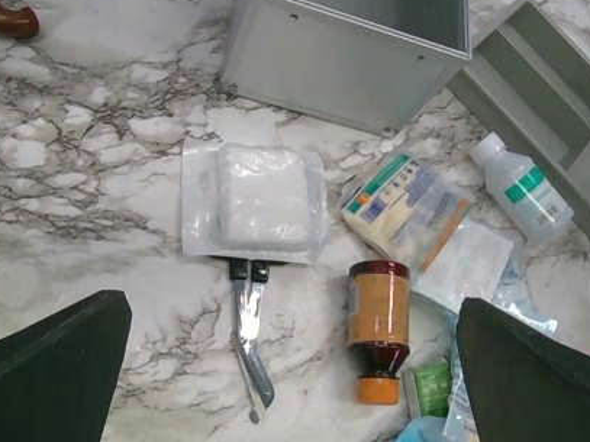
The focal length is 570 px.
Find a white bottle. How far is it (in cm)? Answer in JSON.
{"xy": [521, 189], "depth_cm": 48.0}
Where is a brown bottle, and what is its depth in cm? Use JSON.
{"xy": [380, 283], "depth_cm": 40.2}
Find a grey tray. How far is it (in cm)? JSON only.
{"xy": [531, 87], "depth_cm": 55.5}
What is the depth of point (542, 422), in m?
0.092
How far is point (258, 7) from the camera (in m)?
0.363
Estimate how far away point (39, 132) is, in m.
0.397
